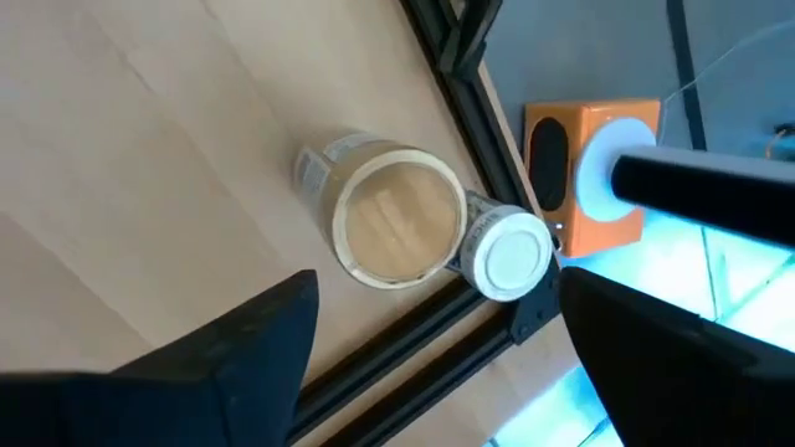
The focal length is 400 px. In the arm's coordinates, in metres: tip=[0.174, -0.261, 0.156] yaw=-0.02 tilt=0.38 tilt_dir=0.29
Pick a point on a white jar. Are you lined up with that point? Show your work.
White jar: at (509, 253)
Where the gripper would land: (365, 230)
Error right in the picture ≈ 0.068 m
Error up in the picture ≈ -0.017 m
Picture right, in the arm's axes = (cos(yaw), sin(yaw)) = (cos(-0.02), sin(-0.02)) = (1.000, -0.020)
Picture up, in the arm's axes = (-sin(yaw), cos(yaw)) = (0.020, 1.000)
Move = error right × picture right + error up × picture up = 0.068 × (1.000, -0.020) + (-0.017) × (0.020, 1.000) = (0.068, -0.018) m
Target = tip + move = (0.174, -0.261) + (0.068, -0.018) = (0.242, -0.279) m
Length of the move = √(0.068² + (-0.018)²) = 0.070 m
Lined up (within 0.02 m)? 0.070 ≥ 0.02, so no
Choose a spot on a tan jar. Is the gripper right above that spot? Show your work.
Tan jar: at (396, 224)
Where the gripper would land: (365, 230)
Error right in the picture ≈ 0.014 m
Error up in the picture ≈ 0.001 m
Picture right, in the arm's axes = (cos(yaw), sin(yaw)) = (cos(-0.02), sin(-0.02)) = (1.000, -0.020)
Picture up, in the arm's axes = (-sin(yaw), cos(yaw)) = (0.020, 1.000)
Move = error right × picture right + error up × picture up = 0.014 × (1.000, -0.020) + 0.001 × (0.020, 1.000) = (0.014, 0.001) m
Target = tip + move = (0.174, -0.261) + (0.014, 0.001) = (0.188, -0.260) m
Length of the move = √(0.014² + 0.001²) = 0.014 m
Lined up (within 0.02 m)? 0.014 < 0.02, so yes
